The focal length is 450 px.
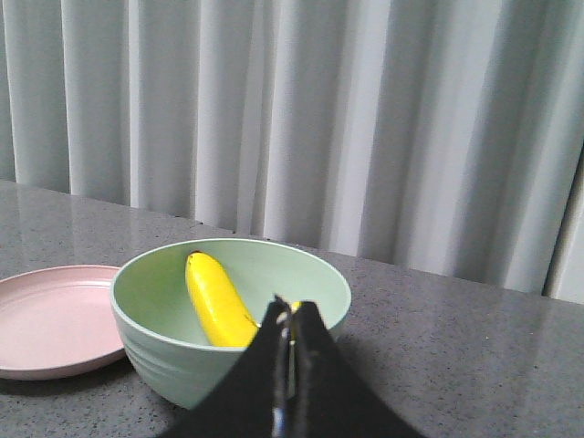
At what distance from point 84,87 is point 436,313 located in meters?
0.720

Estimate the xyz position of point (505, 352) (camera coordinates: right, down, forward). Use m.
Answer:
(0.228, 0.155, 0.488)

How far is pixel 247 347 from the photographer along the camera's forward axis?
9.0cm

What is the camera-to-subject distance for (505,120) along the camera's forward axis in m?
0.615

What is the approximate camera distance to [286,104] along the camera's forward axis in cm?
68.9

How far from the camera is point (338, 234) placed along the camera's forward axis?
73.3 cm

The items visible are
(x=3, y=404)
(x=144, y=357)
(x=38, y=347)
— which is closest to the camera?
(x=144, y=357)

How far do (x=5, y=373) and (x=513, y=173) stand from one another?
63.3cm

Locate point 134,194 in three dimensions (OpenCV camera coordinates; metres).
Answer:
(-0.305, -0.028, 0.848)

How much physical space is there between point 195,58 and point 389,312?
20.26 inches

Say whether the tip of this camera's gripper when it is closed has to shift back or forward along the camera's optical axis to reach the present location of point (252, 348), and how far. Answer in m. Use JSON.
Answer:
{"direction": "back", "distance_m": 0.028}

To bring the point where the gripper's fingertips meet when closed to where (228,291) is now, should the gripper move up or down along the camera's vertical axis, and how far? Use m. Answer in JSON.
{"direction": "down", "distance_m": 0.043}

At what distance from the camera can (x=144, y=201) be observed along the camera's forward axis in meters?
0.845

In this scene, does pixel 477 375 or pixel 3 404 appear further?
pixel 477 375

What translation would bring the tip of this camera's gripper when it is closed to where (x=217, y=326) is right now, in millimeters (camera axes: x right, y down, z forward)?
(-66, 66, 258)

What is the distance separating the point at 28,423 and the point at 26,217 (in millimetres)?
502

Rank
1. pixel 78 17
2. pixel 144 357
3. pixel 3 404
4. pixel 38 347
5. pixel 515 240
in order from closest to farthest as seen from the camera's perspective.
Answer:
pixel 144 357
pixel 3 404
pixel 38 347
pixel 515 240
pixel 78 17

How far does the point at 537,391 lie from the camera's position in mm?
426

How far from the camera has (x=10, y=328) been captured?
0.438 meters

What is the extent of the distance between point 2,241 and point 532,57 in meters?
0.773

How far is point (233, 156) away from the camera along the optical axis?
2.539ft

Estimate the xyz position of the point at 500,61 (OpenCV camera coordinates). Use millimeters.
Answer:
(268, -193, 588)

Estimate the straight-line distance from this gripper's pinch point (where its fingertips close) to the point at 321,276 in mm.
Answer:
314

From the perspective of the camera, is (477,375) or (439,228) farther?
(439,228)

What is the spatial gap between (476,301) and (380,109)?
296 mm

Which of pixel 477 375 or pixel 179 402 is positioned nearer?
pixel 179 402

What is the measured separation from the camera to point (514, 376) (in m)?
0.447
